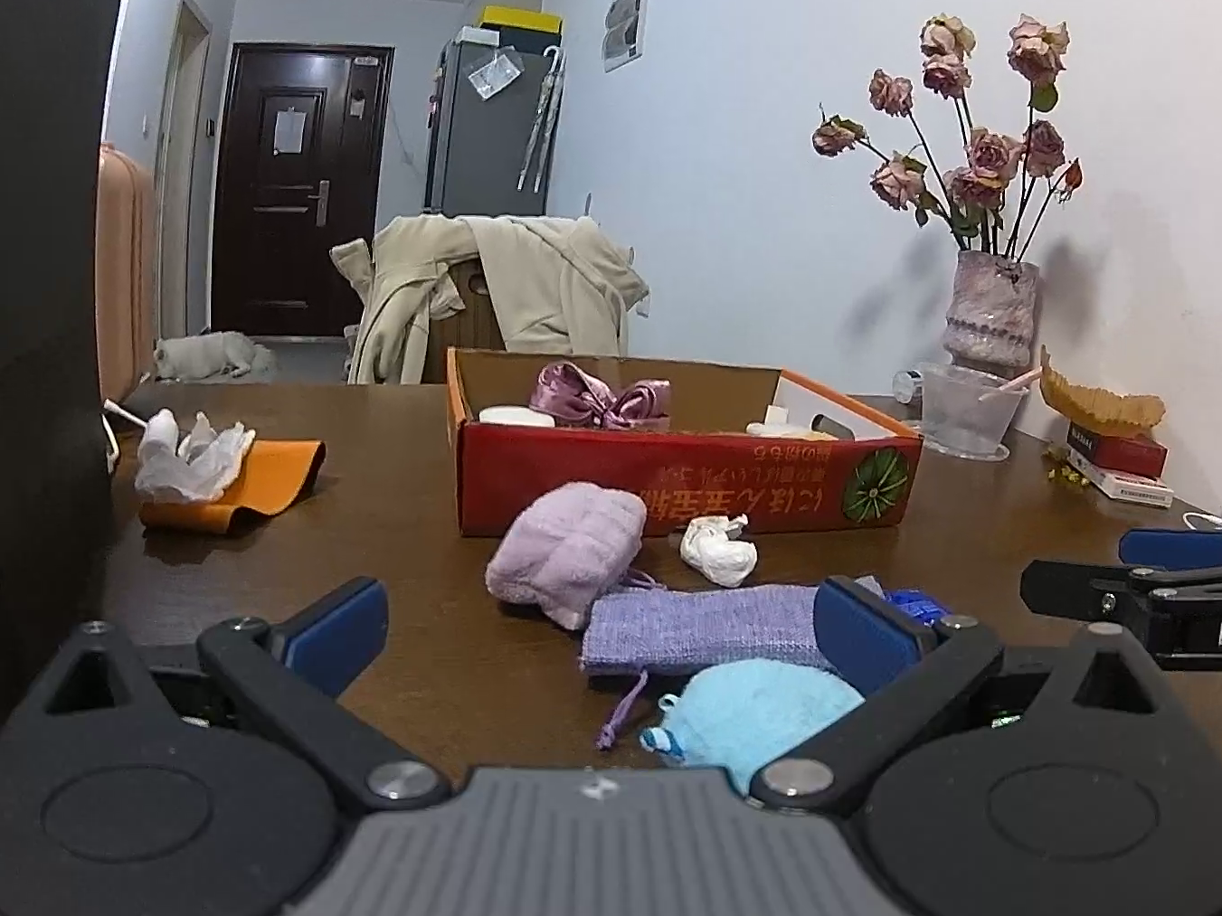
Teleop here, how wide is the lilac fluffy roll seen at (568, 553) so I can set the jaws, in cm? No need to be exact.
6cm

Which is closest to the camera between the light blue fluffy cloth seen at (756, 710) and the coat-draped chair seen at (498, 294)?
The light blue fluffy cloth

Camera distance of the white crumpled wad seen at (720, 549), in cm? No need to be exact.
37cm

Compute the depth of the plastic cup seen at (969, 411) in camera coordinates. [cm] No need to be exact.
70cm

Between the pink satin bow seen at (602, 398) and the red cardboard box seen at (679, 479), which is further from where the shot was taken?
The pink satin bow

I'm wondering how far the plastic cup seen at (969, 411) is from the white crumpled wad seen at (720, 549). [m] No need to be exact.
0.49m

